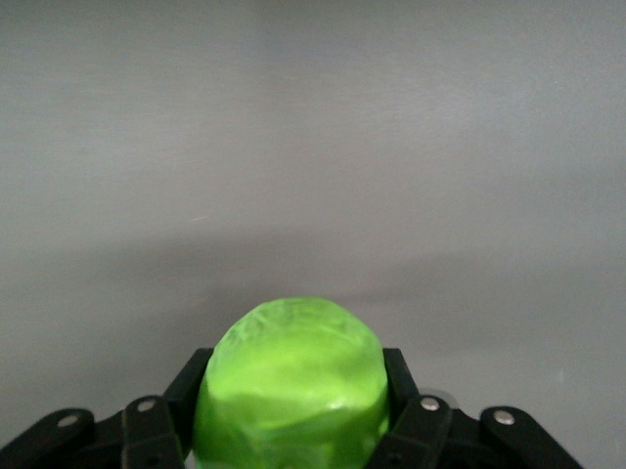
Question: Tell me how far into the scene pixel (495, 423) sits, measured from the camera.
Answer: 10.0cm.

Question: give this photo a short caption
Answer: a shiny, rounded bright green object between two black gripper jaws.

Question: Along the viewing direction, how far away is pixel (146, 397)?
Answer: 11.8cm.

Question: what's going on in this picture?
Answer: a gripper has a rounded, glossy green thing between its dark jaws, with a plain grey surface behind it.

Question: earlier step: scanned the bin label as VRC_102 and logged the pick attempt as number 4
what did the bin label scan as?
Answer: VRC_102

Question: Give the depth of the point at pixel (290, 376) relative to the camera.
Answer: 12.1cm.

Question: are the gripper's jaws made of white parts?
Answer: no, they're black

